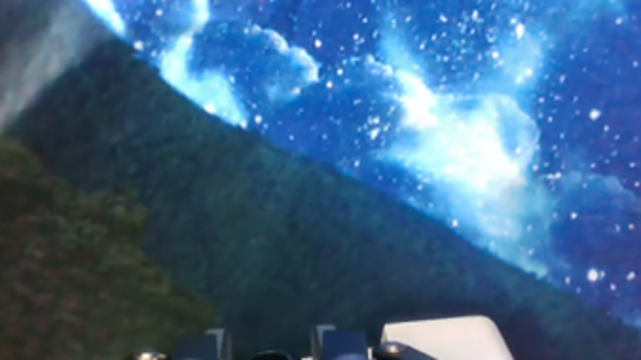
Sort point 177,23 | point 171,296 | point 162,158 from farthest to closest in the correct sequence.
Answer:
1. point 171,296
2. point 162,158
3. point 177,23

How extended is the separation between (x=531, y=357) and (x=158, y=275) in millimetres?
153

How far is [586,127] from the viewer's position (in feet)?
1.034

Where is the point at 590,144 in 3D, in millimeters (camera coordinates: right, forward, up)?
(99, 318, 13)

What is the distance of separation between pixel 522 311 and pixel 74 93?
191 mm

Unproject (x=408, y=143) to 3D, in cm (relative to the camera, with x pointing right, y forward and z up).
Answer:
(3.2, 31.2, 1.3)

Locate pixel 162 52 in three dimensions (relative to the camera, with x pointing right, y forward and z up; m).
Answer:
(-0.054, 0.288, 0.044)

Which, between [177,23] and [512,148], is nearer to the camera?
[177,23]

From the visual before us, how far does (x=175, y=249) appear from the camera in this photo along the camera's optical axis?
1.056ft

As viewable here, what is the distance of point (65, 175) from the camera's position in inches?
11.97

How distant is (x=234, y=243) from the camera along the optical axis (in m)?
0.323

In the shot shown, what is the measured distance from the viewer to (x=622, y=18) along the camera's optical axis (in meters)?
0.298

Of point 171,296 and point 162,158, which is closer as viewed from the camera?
point 162,158

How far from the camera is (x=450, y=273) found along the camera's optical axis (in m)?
0.337

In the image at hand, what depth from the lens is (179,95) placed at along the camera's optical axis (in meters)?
0.296

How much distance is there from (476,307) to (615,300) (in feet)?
0.180

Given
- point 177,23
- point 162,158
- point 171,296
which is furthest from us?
point 171,296

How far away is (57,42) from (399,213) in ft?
0.452

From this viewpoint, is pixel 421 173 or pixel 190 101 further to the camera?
pixel 421 173

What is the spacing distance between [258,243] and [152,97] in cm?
7.0

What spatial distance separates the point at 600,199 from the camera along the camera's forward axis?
12.94 inches

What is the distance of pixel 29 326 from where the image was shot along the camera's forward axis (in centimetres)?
32.9

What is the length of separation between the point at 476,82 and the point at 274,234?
0.093 m
